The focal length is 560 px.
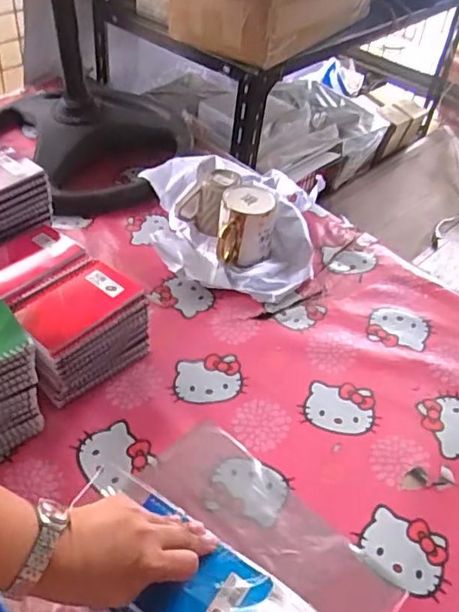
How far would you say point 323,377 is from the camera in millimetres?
708

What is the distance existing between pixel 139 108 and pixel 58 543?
85.4 cm

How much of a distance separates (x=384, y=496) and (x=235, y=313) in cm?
29.4

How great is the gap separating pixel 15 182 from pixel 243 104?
0.44 meters

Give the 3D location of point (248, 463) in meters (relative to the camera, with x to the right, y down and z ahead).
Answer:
(0.020, 0.169, 0.616)

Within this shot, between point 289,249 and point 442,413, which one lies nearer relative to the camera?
point 442,413

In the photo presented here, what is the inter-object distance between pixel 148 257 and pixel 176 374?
20.6 centimetres

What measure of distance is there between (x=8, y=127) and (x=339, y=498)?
868 mm

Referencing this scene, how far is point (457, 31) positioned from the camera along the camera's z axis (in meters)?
1.51

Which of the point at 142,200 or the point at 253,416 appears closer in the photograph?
the point at 253,416

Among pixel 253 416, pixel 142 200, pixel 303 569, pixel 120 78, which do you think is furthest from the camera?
pixel 120 78

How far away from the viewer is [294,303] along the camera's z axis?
2.570 ft

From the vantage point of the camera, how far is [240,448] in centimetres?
62.7

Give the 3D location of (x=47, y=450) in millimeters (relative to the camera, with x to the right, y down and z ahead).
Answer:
(-193, 152, 603)

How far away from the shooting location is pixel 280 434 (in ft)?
2.12

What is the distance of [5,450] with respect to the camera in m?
0.59

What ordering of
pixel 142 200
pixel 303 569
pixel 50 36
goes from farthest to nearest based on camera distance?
pixel 50 36, pixel 142 200, pixel 303 569

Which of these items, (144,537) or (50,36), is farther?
(50,36)

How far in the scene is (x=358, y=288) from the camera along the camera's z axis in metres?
0.82

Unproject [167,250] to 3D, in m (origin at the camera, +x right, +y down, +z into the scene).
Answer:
(-0.087, -0.078, 0.784)

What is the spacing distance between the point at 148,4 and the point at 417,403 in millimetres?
950

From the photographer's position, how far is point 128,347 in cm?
67.9

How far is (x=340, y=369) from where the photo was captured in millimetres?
719
